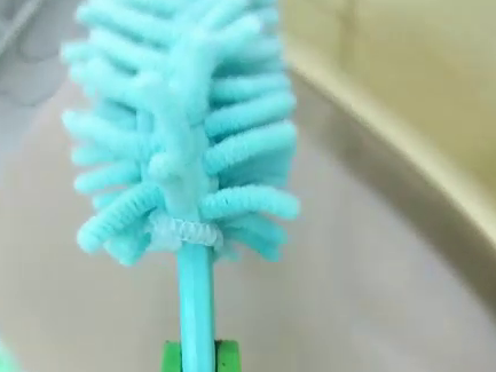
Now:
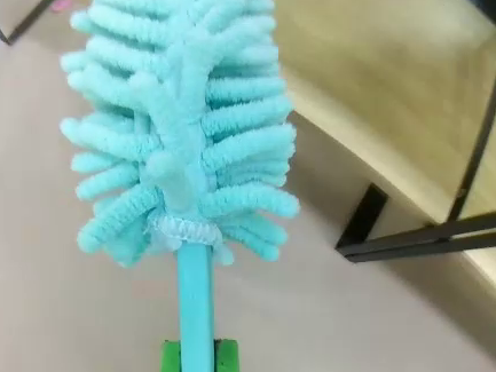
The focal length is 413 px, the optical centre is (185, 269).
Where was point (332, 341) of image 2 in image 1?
out of view
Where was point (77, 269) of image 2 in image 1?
[296, 350]
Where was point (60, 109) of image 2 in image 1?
[299, 189]
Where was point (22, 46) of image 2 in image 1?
hidden
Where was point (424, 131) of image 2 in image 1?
out of view
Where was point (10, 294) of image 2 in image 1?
hidden
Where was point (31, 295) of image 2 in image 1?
[247, 365]
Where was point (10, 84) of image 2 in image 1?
hidden
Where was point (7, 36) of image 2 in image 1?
hidden
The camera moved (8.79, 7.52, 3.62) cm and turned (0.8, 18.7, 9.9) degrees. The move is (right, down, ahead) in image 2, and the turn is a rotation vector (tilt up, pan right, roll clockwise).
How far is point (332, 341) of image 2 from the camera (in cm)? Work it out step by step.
Same point in image 1: out of view, so can't triangulate
Depth by eye ≈ 36.9 cm
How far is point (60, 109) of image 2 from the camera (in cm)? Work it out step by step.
Same point in image 1: (299, 189)
Lens distortion: too large to triangulate
Depth by eye ≈ 36.4 cm
